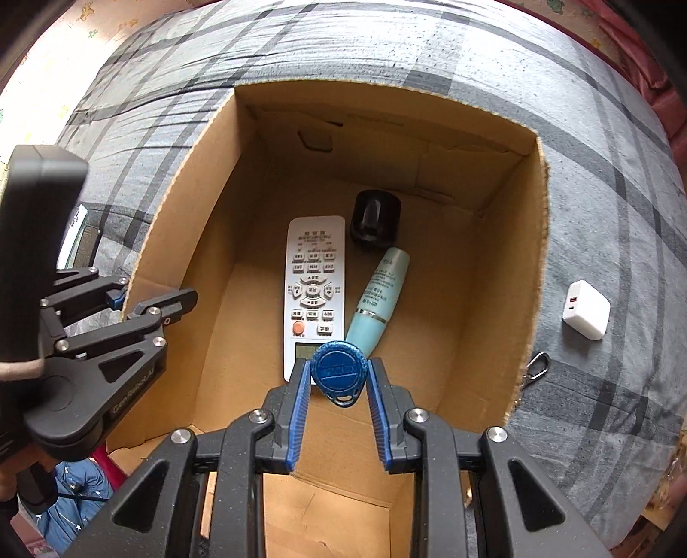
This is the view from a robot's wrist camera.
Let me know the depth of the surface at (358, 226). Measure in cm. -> 19.3 centimetres
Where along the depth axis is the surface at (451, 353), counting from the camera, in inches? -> 7.7 inches
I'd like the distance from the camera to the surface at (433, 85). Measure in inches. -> 9.1 inches
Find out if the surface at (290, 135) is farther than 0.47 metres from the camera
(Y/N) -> N
